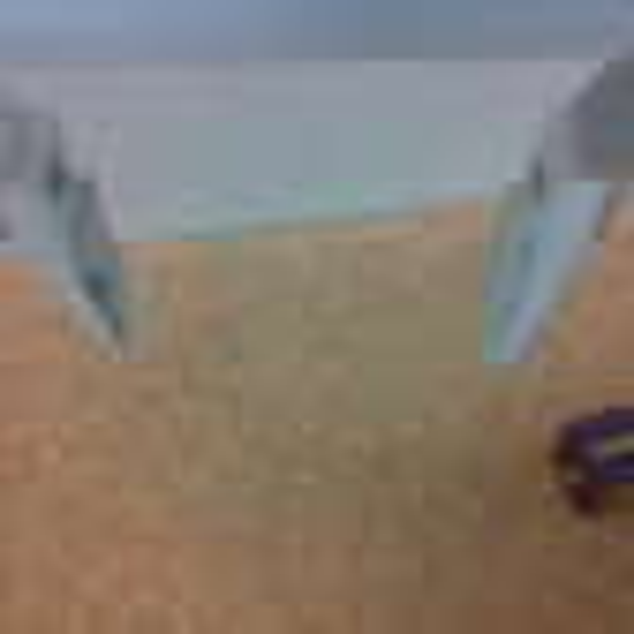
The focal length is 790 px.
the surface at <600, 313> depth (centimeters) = 46.2
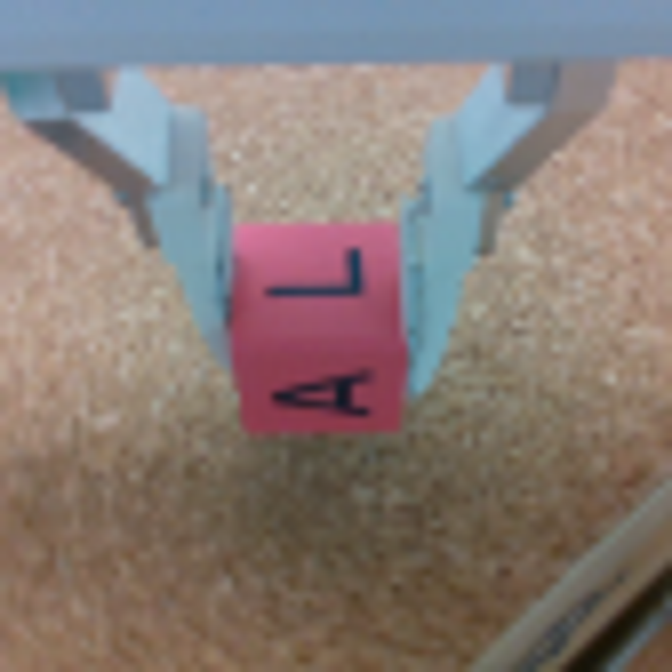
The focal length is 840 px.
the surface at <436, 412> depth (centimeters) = 22.9
